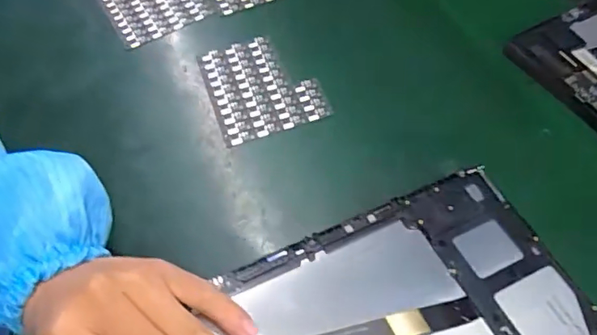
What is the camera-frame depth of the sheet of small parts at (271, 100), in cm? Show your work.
Edges: (215, 115), (319, 83)
Real size across the view ≈ 8.7 cm
Apparent size = sqrt((319 - 215)^2 + (115 - 83)^2) = 109 px
Focal length ≈ 520 px
Depth = focal length * real size / apparent size = 520 * 8.7 / 109 = 41.5 cm
